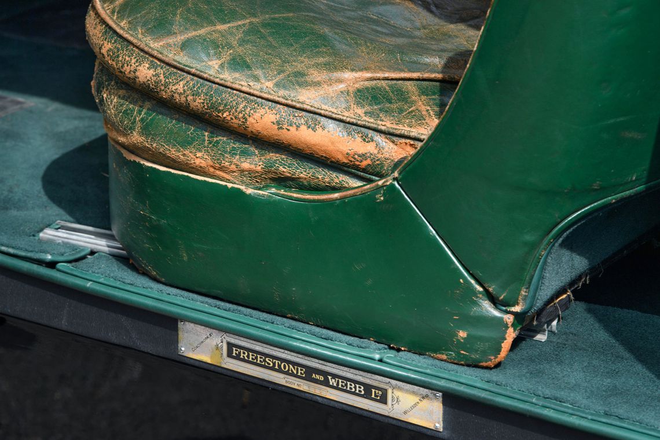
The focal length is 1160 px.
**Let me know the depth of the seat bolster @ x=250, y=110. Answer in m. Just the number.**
1.17

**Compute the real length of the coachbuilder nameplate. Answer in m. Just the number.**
0.29

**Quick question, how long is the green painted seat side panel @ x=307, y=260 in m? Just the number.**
0.44

